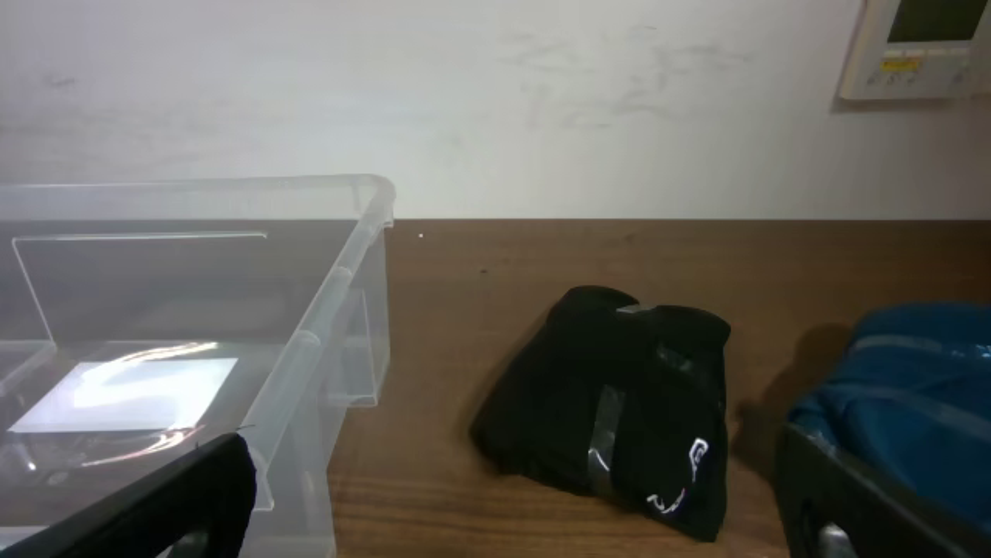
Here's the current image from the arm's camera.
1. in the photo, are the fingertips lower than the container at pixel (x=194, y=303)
Yes.
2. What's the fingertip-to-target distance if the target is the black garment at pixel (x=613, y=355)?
Close to 22.5 centimetres.
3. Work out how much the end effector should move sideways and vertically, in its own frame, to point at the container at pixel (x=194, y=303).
Move 23.6 centimetres left and 11.1 centimetres down.
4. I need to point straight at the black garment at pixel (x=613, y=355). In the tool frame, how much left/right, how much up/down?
Shift 7.4 centimetres right and 10.0 centimetres down.
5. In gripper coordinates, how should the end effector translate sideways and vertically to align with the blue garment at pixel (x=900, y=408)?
Shift 21.6 centimetres right and 10.1 centimetres down.
